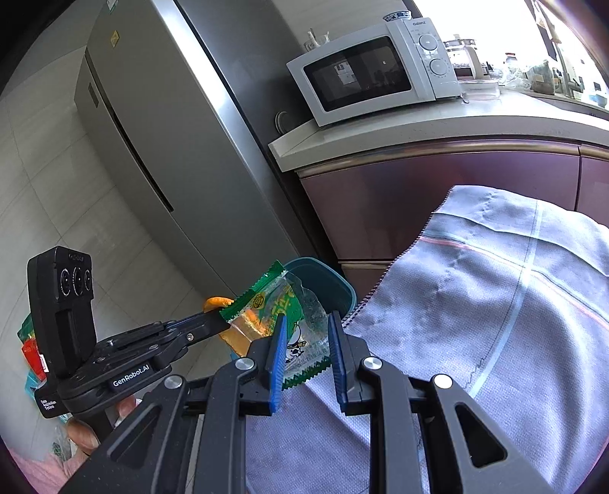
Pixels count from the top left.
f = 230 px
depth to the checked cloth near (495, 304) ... 5.6 inches
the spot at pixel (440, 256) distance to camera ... 8.3 inches
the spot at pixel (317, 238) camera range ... 28.4 inches
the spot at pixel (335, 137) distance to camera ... 18.6 inches
